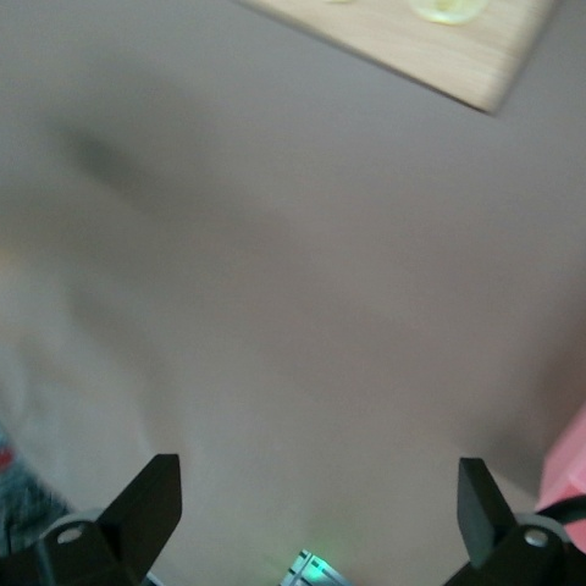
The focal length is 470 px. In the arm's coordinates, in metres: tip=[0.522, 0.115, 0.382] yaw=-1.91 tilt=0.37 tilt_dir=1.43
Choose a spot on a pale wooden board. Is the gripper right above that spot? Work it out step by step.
Pale wooden board: pixel (471, 60)
Going straight down, the gripper lands at: (465, 288)
Offset right in the image ≈ 0.001 m
Offset up in the image ≈ 0.229 m
Image right, in the arm's axes = (cos(yaw), sin(yaw)) = (cos(-1.91), sin(-1.91)) = (-0.333, -0.943)
Image up, in the arm's axes = (-sin(yaw), cos(yaw)) = (0.943, -0.333)
Move = offset right * image right + offset up * image up = 0.001 * (-0.333, -0.943) + 0.229 * (0.943, -0.333) = (0.216, -0.077) m
Target = tip + move = (0.522, 0.115) + (0.216, -0.077) = (0.738, 0.038) m
Distance to move = sqrt(0.216^2 + (-0.077)^2) = 0.229 m
Lined up (within 0.02 m)? 0.229 >= 0.02, so no
